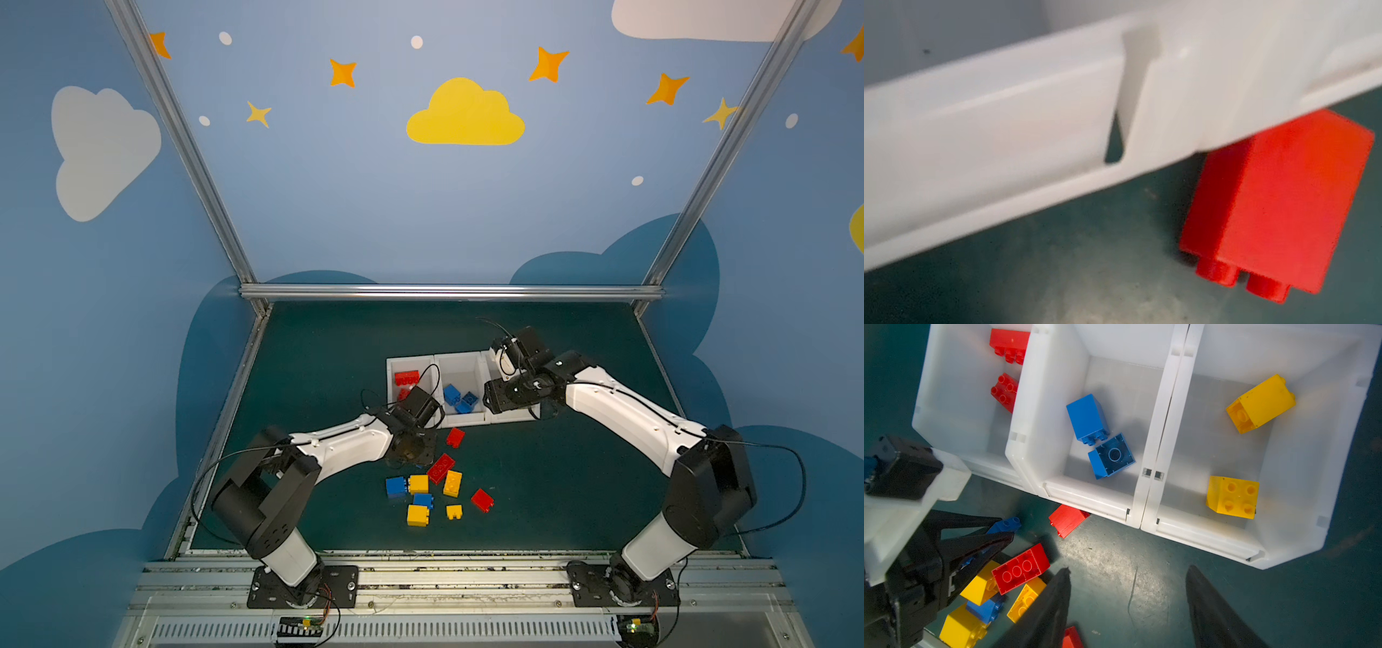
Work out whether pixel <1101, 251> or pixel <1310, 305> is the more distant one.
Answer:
Farther: pixel <1310, 305>
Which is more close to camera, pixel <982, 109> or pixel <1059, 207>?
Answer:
That would be pixel <982, 109>.
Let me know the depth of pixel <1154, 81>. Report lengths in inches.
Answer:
2.3in, roughly.
